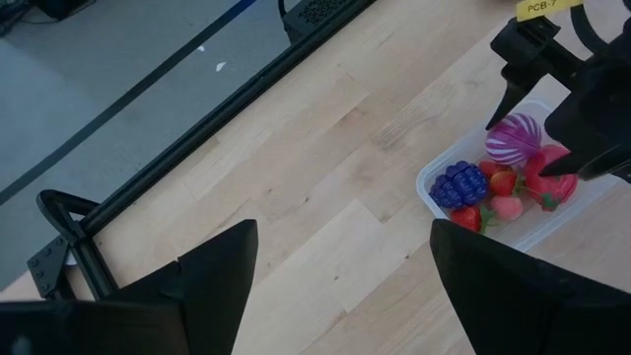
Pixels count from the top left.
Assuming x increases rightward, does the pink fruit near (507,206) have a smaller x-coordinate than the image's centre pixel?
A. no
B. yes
A
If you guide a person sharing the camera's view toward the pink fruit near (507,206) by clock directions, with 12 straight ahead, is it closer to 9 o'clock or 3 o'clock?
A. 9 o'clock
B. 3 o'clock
B
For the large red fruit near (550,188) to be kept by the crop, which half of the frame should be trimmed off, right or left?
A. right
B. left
B
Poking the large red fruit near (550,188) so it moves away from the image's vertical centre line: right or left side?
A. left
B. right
A
